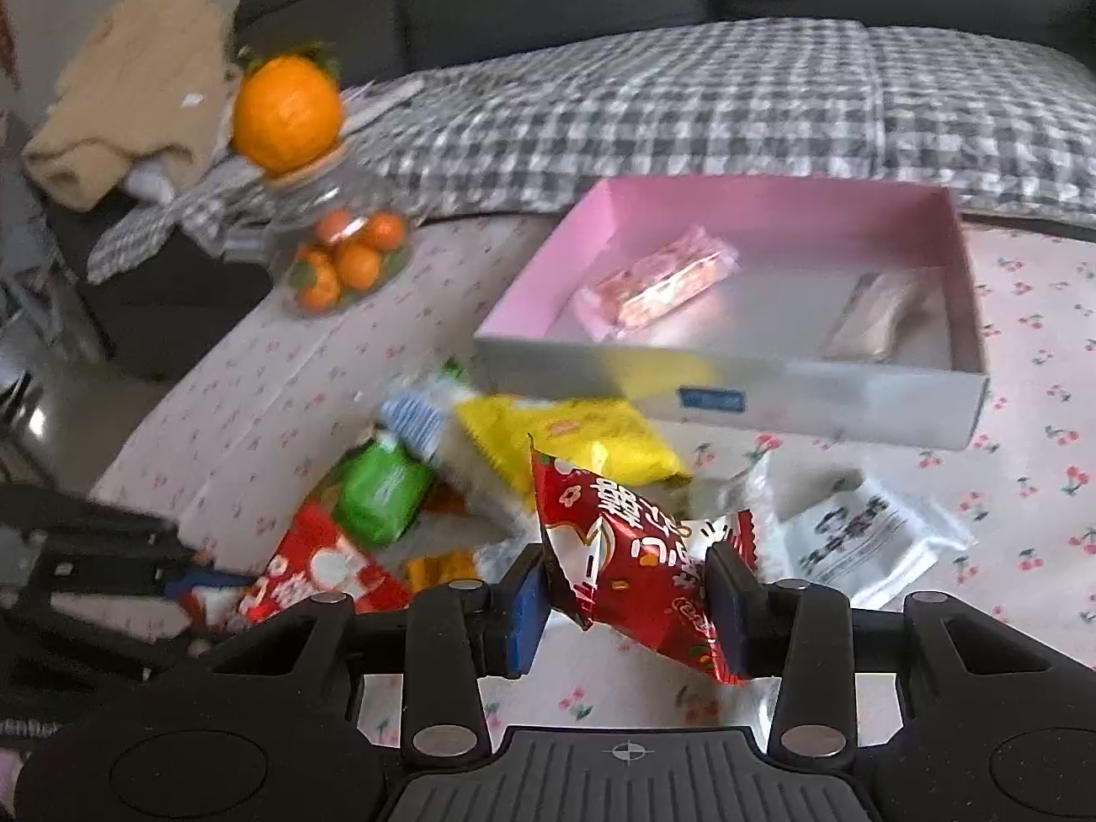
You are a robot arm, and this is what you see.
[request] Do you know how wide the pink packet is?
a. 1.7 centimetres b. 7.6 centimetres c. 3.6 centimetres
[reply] c.
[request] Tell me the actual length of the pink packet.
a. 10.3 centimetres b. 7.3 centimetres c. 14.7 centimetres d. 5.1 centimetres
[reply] a.
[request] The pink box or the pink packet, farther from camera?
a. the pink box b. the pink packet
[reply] b.
